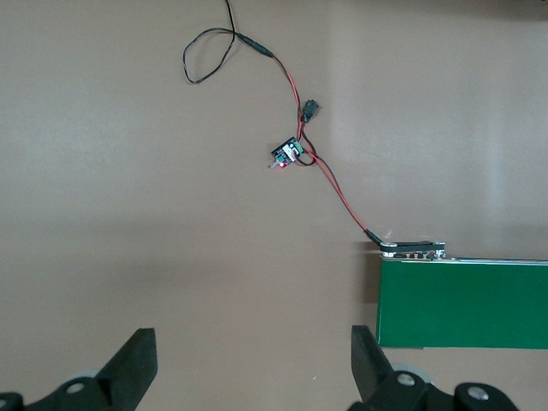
[request] Tell me the sideways offset of the small circuit board at (286, 154) relative to the end effector.
(A) 0.03 metres right
(B) 0.03 metres left
[reply] A
[request] How far does the TCP still need to travel forward to reach the level of the small circuit board at (286, 154)?
(A) 0.20 metres
(B) 0.94 metres
(C) 0.43 metres
(D) 2.03 metres
[reply] C
